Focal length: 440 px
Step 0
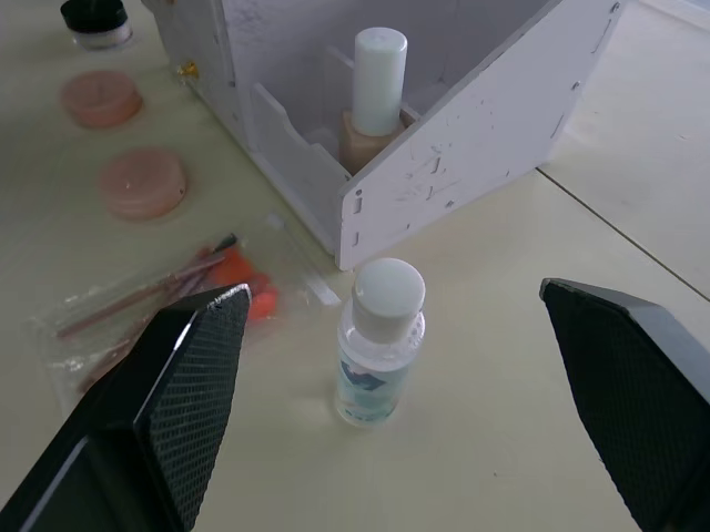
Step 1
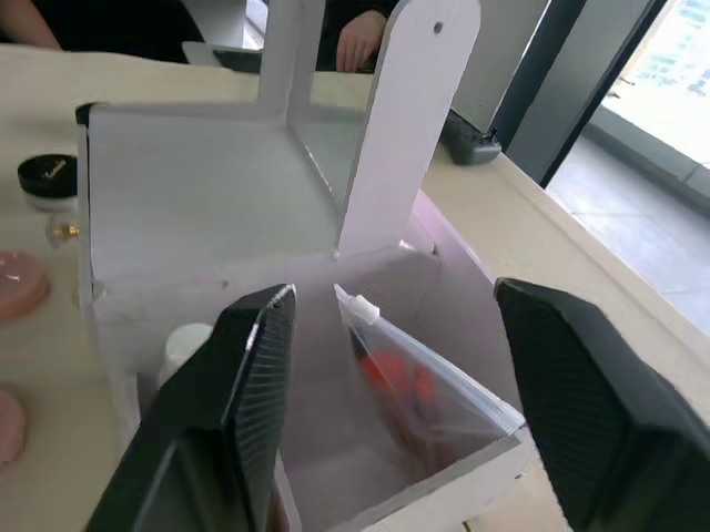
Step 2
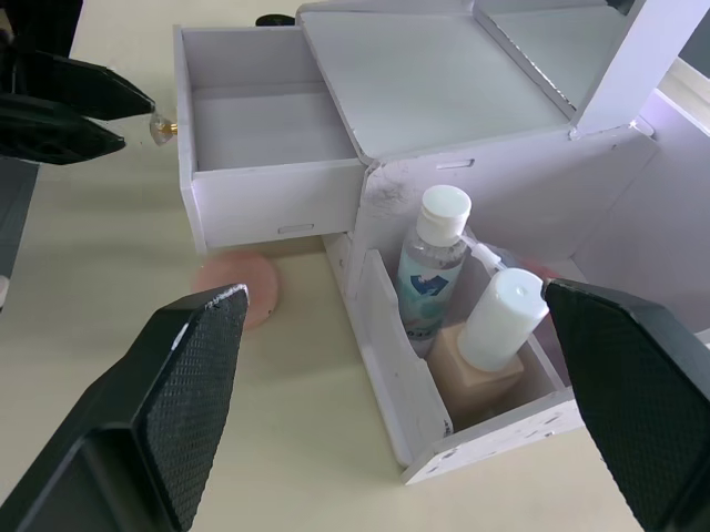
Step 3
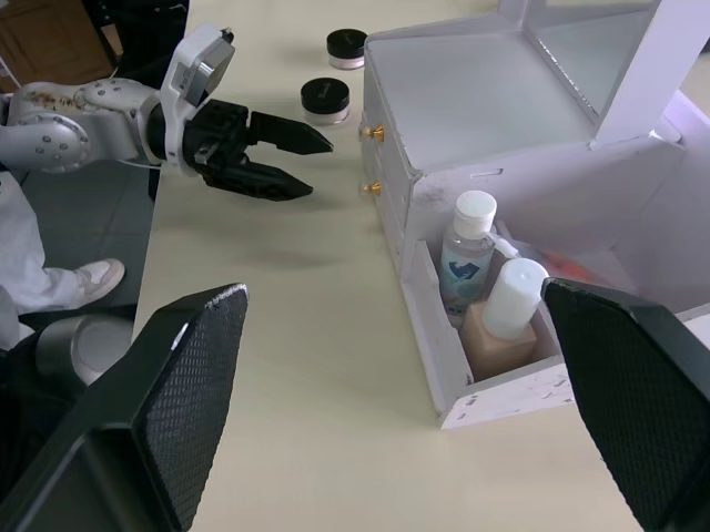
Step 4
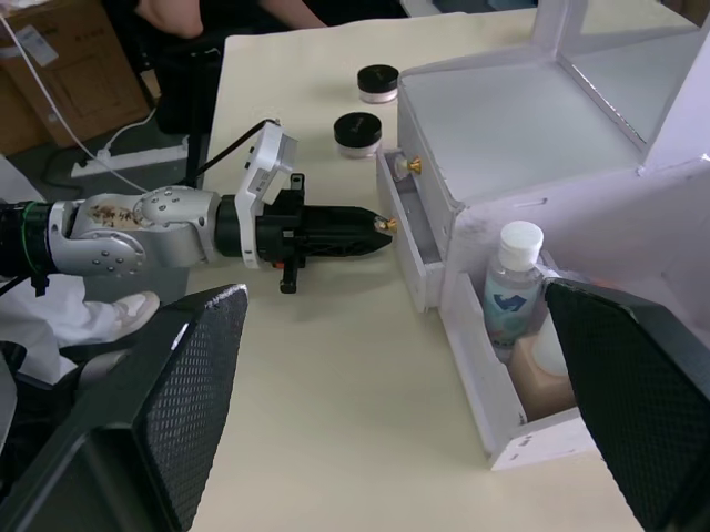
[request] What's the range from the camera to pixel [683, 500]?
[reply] approximately 0.062 m
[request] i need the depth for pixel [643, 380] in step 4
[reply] approximately 0.068 m
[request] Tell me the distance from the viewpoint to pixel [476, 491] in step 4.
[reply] approximately 0.262 m
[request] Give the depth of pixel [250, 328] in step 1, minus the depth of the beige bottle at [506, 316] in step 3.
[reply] -0.155 m
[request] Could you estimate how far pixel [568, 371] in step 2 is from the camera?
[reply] approximately 0.091 m
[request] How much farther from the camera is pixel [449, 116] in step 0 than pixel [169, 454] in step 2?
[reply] 0.155 m
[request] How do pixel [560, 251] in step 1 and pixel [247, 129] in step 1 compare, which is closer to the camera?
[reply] pixel [247, 129] in step 1
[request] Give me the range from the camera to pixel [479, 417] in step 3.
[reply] approximately 0.275 m
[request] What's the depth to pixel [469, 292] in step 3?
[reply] approximately 0.284 m
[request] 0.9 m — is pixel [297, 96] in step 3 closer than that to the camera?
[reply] yes
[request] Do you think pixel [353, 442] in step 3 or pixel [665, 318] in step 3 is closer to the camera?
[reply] pixel [665, 318] in step 3
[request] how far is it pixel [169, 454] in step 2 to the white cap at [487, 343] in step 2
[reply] approximately 0.145 m
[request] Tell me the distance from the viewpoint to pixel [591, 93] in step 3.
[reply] approximately 0.285 m
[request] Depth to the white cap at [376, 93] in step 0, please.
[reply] approximately 0.207 m
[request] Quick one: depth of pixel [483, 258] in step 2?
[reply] approximately 0.191 m
